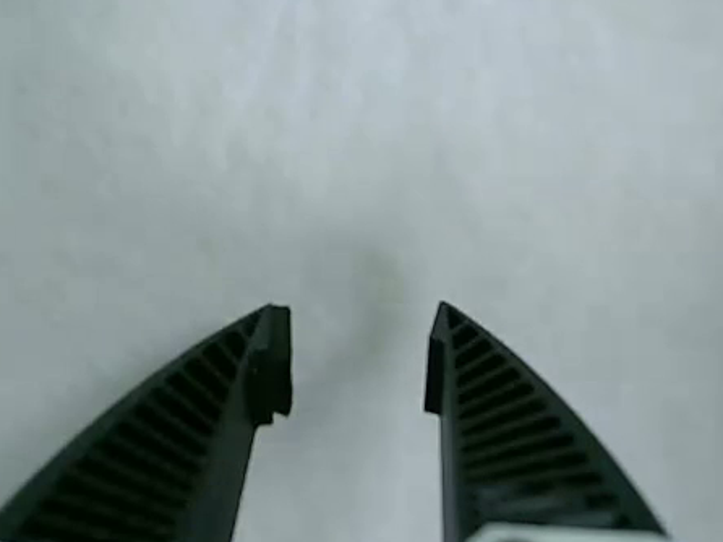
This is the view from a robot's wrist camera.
how far away is the point at (x=158, y=184) from the camera in this shot
Answer: 14.6 centimetres.
The point at (x=654, y=447) is how far from the camera?
Answer: 14.0 centimetres.
Report the depth value at the point at (x=657, y=28).
Answer: 13.8 centimetres.
Checking: how far is the point at (x=623, y=437) from my camera right now?
Answer: 14.1 centimetres.
how far is the point at (x=654, y=447) from the point at (x=623, y=437) in real life
Answer: 0.6 centimetres.
